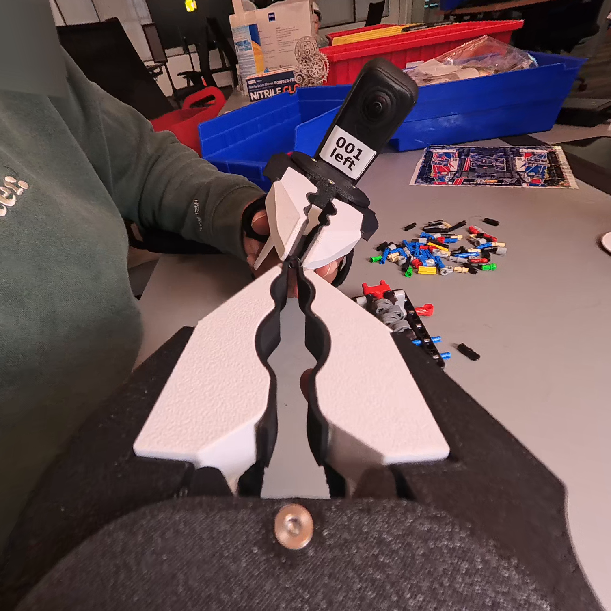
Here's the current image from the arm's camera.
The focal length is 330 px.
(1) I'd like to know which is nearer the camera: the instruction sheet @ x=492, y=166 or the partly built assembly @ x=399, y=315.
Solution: the partly built assembly
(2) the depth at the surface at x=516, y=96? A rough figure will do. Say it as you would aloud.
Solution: fifty-four centimetres
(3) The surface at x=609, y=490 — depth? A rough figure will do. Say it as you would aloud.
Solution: eighteen centimetres
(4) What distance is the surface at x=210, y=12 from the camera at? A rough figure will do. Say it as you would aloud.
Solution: four hundred sixty-four centimetres
